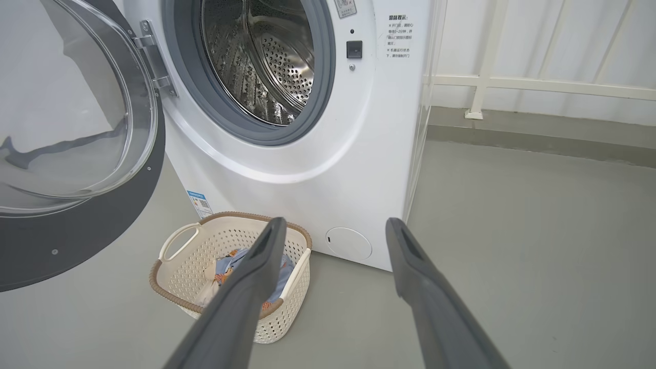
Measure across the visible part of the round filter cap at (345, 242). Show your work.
Physical span ≈ 10.6 cm
Endpoints: (325, 236), (372, 251)
Apparent span = √((372 - 325)² + (251 - 236)²) = 49 px
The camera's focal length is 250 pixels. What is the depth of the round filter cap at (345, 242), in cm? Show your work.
Depth = focal length × physical span / apparent span = 250 × 10.6 / 49 = 54.1 cm
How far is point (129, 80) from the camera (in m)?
0.434
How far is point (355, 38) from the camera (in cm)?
32.8
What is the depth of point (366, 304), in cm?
51.3
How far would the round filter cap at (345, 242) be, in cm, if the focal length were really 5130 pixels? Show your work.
Depth = focal length × physical span / apparent span = 5130 × 10.6 / 49 = 1109.8 cm
